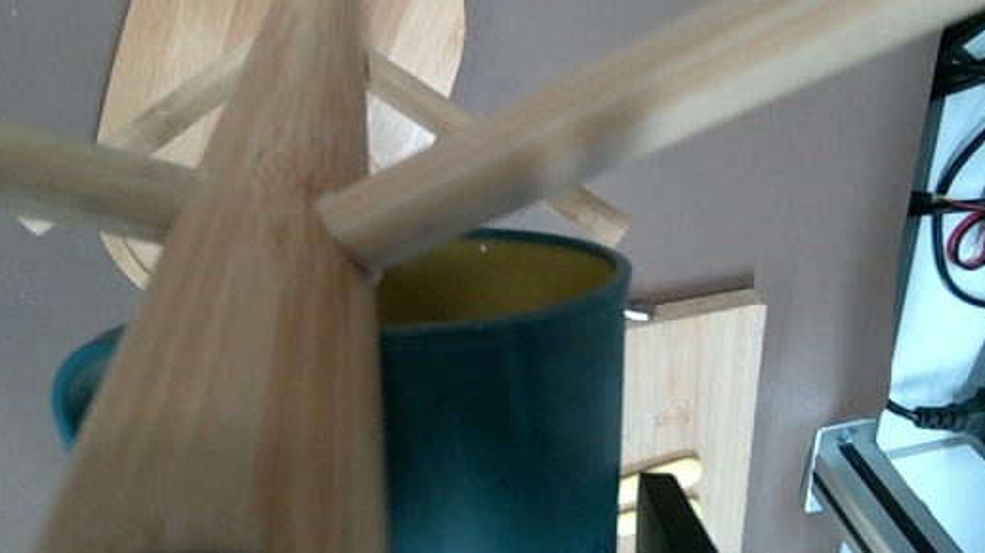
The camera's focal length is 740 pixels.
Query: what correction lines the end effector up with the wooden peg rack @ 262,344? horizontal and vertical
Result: left by 0.6 cm; up by 6.3 cm
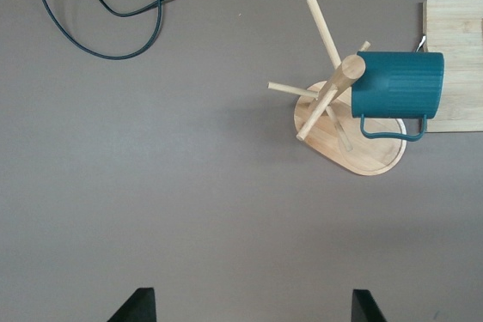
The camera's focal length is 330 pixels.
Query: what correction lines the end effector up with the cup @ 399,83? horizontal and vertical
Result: right by 14.6 cm; up by 15.3 cm
